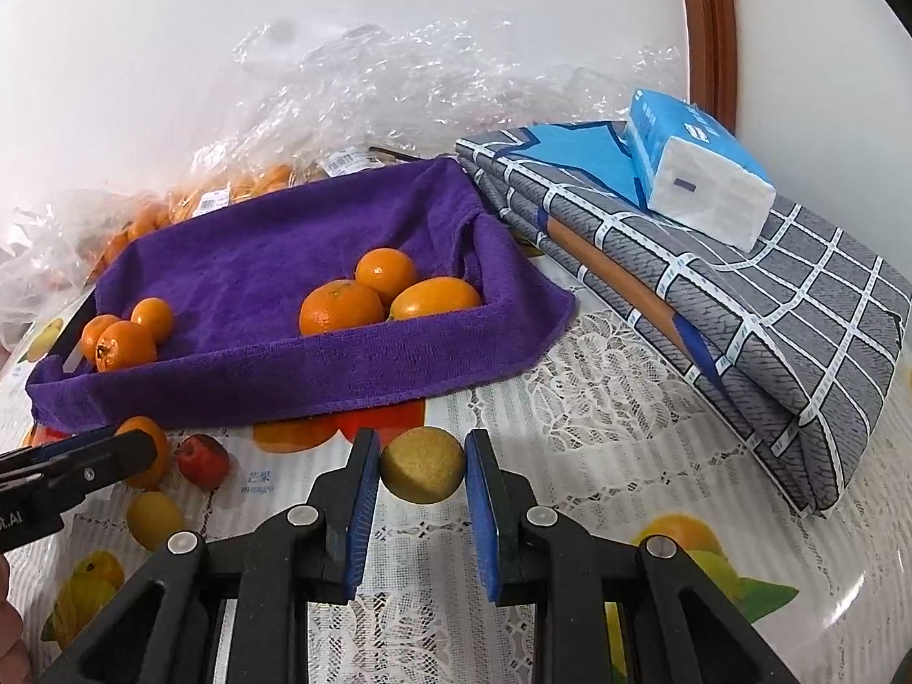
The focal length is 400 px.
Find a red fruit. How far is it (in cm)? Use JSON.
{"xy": [205, 464], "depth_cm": 14.5}
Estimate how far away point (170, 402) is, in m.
0.17
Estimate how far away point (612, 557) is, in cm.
6.3
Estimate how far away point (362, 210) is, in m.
0.31
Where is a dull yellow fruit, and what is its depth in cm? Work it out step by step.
Position in the image: (423, 464)
Edge pixels: (394, 494), (452, 436)
Span in pixels = sqrt((452 - 394)^2 + (494 - 436)^2) = 82 px
Actual span: about 2.3 cm
Distance = focal length * actual span / span in pixels = 400 * 2.3 / 82 = 11.2 cm
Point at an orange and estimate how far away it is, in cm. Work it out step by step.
Position in the image: (344, 303)
Edge pixels: (299, 311), (378, 297)
Span in pixels = sqrt((378 - 299)^2 + (311 - 297)^2) = 80 px
Actual span: about 3.9 cm
Distance = focal length * actual span / span in pixels = 400 * 3.9 / 80 = 19.5 cm
